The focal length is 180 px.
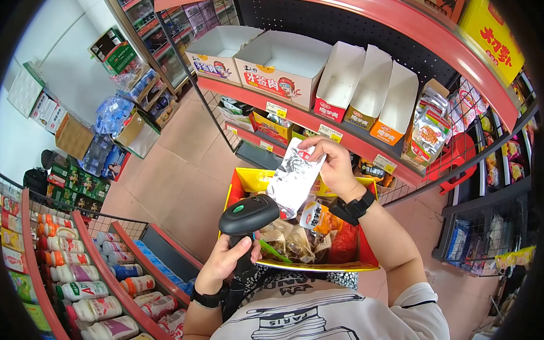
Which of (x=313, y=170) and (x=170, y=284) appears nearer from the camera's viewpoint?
(x=313, y=170)

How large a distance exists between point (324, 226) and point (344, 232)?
0.055 meters

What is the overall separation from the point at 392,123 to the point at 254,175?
0.390 meters

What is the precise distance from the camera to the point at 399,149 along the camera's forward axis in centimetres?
36.7

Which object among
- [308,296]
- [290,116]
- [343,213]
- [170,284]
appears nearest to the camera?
[308,296]

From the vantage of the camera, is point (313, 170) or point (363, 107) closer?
point (313, 170)

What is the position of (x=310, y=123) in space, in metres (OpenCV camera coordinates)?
(0.094, -0.115, 0.435)

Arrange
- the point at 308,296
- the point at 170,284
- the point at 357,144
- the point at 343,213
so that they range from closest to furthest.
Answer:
1. the point at 308,296
2. the point at 343,213
3. the point at 357,144
4. the point at 170,284

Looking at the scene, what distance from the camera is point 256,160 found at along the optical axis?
3.257ft

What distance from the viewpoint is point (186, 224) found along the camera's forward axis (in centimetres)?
108.7

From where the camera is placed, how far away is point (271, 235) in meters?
0.363

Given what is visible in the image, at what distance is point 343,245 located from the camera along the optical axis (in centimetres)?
39.7

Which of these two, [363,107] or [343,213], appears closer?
[343,213]

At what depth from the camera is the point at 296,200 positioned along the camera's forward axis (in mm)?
336

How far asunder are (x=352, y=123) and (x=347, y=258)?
334 mm

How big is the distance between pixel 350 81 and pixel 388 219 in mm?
381

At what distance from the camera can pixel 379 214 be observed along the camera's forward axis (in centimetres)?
27.8

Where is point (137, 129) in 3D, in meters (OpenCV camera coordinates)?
(-1.017, -0.312, 1.081)

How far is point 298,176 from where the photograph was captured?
332 mm

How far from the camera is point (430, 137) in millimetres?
298

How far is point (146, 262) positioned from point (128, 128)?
3.164 feet

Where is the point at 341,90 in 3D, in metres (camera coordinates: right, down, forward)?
(0.190, -0.216, 0.439)

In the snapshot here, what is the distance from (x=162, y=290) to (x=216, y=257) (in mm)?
559
